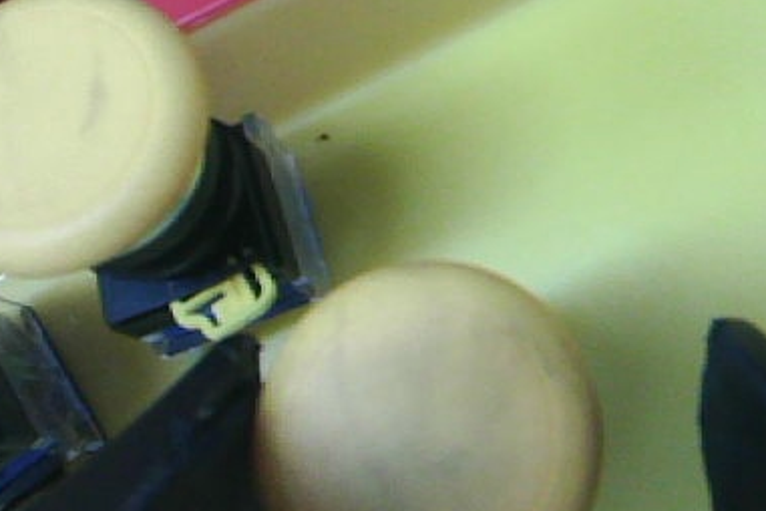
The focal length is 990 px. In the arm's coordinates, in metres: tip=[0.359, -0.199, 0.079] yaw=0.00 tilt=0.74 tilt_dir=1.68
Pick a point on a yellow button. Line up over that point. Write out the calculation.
Yellow button: pixel (57, 117)
Where the gripper would land: (503, 405)
Gap right in the image ≈ -0.054 m
Gap up in the image ≈ 0.036 m
Image right, in the arm's axes = (cos(yaw), sin(yaw)) = (cos(0.00), sin(0.00)) = (1.000, 0.000)
Image up, in the arm's axes = (-sin(yaw), cos(yaw)) = (0.000, 1.000)
Move = gap right · image right + gap up · image up = -0.054 · (1.000, 0.000) + 0.036 · (0.000, 1.000) = (-0.054, 0.036) m
New position = tip + move = (0.359, -0.199) + (-0.054, 0.036) = (0.305, -0.163) m
Distance to move = √((-0.054)² + 0.036²) = 0.065 m
Lined up before moving (within 0.02 m)? 0.065 ≥ 0.02, so no
